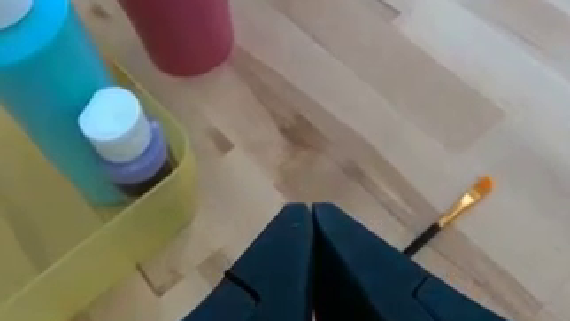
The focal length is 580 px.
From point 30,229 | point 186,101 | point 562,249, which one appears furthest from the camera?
point 186,101

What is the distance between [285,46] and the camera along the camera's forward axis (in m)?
0.376

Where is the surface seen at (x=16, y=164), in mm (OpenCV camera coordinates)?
(-166, 2, 351)

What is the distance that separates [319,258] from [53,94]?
180mm

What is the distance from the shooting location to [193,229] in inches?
12.70

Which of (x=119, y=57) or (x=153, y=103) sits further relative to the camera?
(x=119, y=57)

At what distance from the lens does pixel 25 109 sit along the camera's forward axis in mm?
241

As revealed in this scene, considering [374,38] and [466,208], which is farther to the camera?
[374,38]

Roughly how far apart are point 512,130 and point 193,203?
0.610 ft

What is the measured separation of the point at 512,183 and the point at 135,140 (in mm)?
204

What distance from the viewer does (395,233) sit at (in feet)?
1.025

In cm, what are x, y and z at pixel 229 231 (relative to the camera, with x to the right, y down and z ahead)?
(-3.1, 3.9, 32.0)

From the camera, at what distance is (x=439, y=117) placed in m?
0.343

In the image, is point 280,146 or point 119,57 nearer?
point 280,146

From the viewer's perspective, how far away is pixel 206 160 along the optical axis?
1.121ft

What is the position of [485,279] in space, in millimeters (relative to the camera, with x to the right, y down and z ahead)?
(101, 60, 298)

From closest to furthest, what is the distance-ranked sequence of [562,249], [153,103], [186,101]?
[153,103] < [562,249] < [186,101]

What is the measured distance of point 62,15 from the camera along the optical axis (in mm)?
220

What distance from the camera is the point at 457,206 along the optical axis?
0.316 metres

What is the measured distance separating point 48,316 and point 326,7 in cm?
25.4

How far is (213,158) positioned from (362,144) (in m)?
0.088

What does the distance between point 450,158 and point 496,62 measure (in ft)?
0.246

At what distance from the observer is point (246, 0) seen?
1.305 feet
